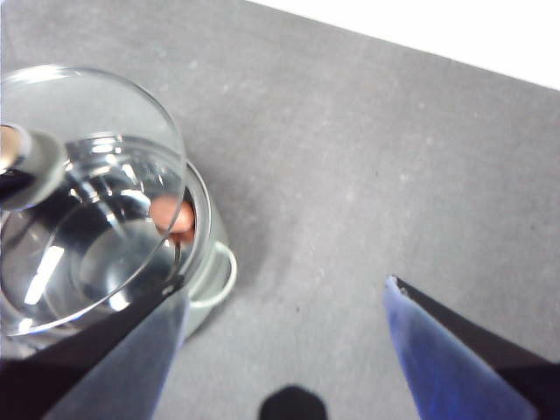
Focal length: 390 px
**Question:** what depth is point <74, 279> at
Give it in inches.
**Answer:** 19 in

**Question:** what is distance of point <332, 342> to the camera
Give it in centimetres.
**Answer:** 47 cm

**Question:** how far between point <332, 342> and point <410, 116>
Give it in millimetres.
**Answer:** 376 mm

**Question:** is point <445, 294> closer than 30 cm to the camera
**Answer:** no

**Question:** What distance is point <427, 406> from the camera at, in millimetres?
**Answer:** 101 mm

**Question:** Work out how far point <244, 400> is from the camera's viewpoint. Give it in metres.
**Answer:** 0.45 m

